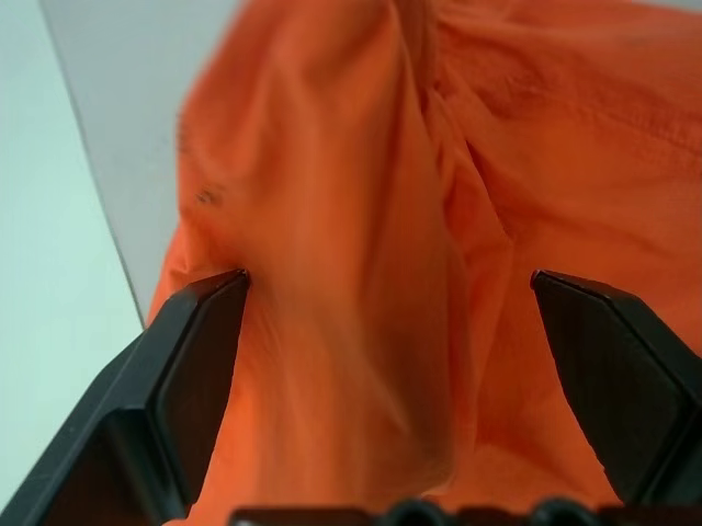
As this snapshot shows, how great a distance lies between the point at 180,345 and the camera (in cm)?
6.9

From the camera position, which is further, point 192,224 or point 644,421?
point 192,224

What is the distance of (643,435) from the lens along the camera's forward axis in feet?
0.229

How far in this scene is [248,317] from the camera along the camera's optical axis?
0.102 meters

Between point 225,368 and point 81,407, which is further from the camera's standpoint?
point 225,368

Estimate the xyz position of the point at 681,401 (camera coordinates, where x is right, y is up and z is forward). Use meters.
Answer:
(0.048, -0.021, 0.062)

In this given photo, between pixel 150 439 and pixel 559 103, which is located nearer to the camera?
pixel 150 439

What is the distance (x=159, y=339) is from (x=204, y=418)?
0.68 inches

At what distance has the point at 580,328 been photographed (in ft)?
0.287

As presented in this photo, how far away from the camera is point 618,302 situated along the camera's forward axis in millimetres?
78

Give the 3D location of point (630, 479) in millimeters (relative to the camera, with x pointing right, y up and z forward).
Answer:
(48, -38, 73)

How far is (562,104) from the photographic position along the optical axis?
158 mm

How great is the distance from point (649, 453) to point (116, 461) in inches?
3.21

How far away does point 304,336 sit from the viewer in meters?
0.097

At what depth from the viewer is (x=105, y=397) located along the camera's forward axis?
0.198ft

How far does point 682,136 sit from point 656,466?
136mm
